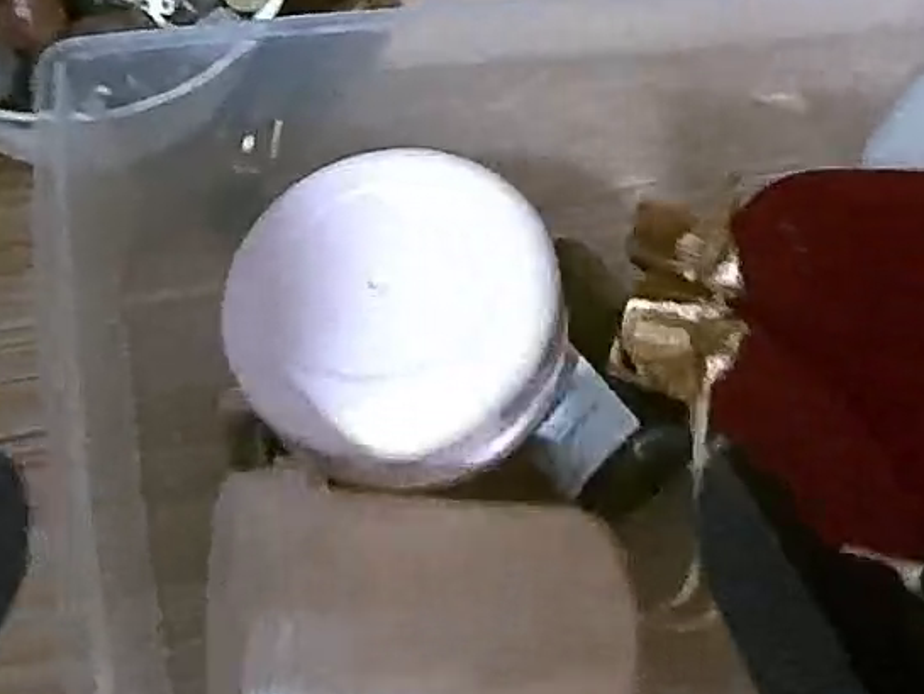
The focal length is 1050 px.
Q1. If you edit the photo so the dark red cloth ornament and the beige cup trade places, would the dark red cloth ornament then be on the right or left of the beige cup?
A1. left

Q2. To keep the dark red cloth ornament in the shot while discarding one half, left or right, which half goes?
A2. left

